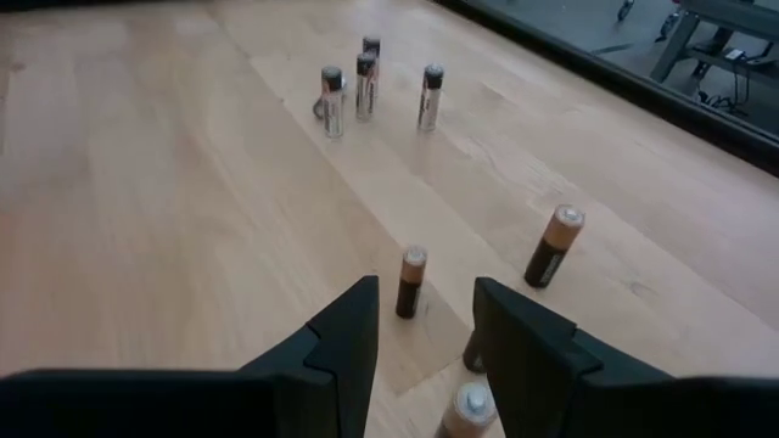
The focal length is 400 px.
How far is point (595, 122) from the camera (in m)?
0.337
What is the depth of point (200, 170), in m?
0.251
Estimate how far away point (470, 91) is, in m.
0.357
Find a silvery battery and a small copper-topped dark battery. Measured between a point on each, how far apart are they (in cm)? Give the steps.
Silvery battery: at (433, 71), depth ≈ 27.6 cm
Small copper-topped dark battery: at (566, 223), depth ≈ 17.4 cm
Offset across the image ≈ 11.6 cm
Depth offset = 27.6 - 17.4 = 10.2 cm
Total distance = √(offset across the image² + depth offset²) = √(11.6² + 10.2²) = 15.4 cm
